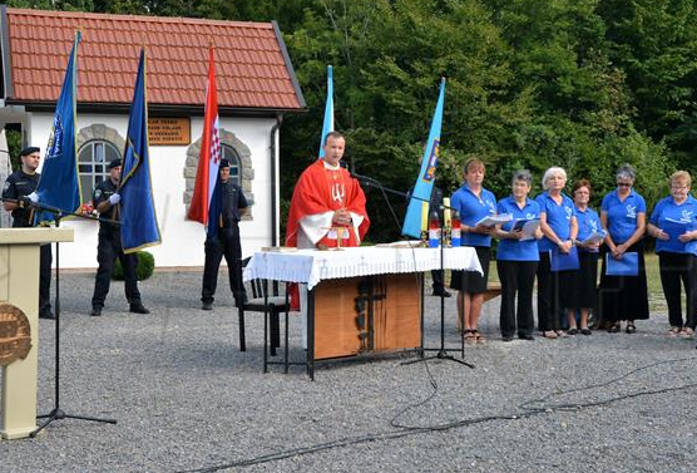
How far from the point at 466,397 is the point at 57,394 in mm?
3116

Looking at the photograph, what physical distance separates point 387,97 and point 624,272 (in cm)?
1726

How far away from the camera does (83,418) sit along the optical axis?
7366 millimetres

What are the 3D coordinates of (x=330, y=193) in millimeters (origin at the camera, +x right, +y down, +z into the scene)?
(-174, -406, 10474)

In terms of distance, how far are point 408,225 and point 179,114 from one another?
31.5 feet

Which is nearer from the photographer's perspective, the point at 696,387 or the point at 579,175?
the point at 696,387

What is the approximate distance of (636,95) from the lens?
3516cm

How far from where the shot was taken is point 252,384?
29.7 ft

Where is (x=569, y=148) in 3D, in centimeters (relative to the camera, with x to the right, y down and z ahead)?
(607, -241, 3023)

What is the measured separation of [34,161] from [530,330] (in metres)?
6.20

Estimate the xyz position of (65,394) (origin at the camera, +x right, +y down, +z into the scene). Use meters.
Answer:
(-2.24, 1.25, 8.61)

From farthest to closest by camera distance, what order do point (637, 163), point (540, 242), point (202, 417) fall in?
point (637, 163) > point (540, 242) > point (202, 417)

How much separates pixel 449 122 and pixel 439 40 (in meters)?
2.17

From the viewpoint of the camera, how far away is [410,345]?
34.0ft

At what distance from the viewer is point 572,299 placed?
12487 millimetres

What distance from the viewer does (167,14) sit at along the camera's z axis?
40.9m

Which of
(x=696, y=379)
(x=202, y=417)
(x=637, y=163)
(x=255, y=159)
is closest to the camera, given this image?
(x=202, y=417)

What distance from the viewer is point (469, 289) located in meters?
11.4

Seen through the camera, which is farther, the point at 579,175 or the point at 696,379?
the point at 579,175

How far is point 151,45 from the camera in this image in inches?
918

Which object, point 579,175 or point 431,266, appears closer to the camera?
point 431,266

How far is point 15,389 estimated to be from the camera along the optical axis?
6.90 metres

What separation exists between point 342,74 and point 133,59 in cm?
1025
